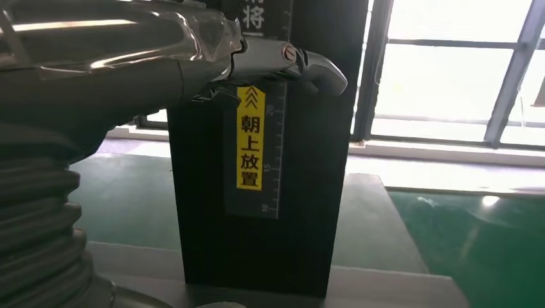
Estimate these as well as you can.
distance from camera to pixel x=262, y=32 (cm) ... 20.3
